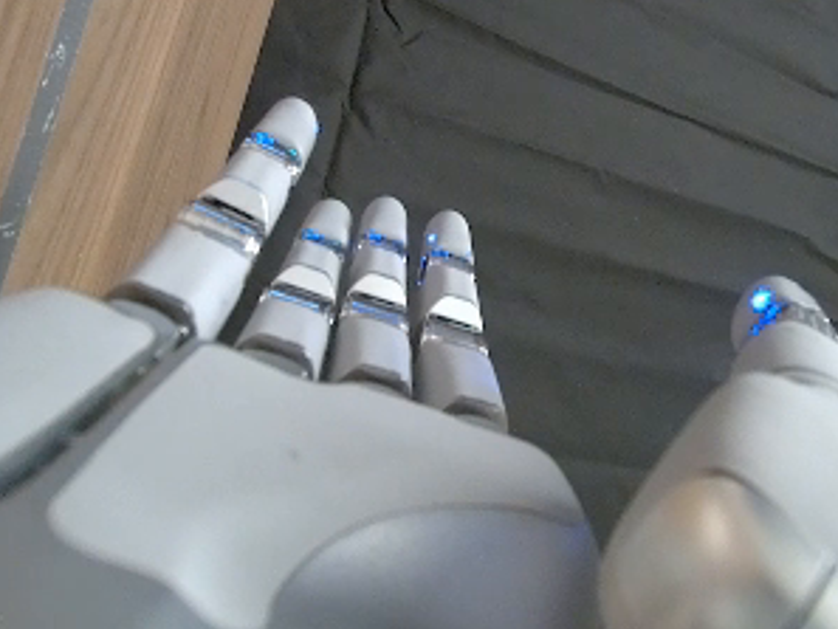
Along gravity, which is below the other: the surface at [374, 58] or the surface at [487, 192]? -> The surface at [374, 58] is lower.
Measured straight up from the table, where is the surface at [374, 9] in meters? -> It's 0.064 m up.
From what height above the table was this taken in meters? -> It's 0.131 m up.
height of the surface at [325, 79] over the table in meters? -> Its height is 0.038 m.
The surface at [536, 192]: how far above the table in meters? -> Its height is 0.272 m.
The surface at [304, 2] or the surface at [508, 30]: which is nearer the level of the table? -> It's the surface at [304, 2].
